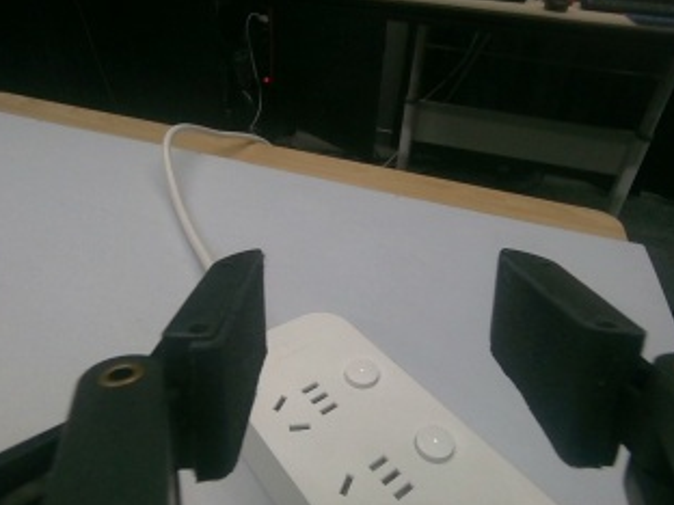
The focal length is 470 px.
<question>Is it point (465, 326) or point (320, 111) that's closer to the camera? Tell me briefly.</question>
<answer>Point (465, 326) is closest.</answer>
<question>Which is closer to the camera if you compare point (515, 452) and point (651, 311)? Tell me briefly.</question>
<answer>Point (515, 452) is in front.</answer>
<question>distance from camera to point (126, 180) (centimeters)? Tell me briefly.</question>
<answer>The camera is 40.6 centimetres from point (126, 180).</answer>
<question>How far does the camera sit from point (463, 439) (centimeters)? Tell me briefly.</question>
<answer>18.0 centimetres from the camera.</answer>
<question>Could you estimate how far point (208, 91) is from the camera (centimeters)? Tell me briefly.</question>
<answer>167.6 centimetres from the camera.</answer>
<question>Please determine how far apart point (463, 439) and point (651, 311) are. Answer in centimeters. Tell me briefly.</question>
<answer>roughly 20.5 centimetres</answer>
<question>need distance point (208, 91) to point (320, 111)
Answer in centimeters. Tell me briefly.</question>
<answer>Roughly 60.1 centimetres.</answer>
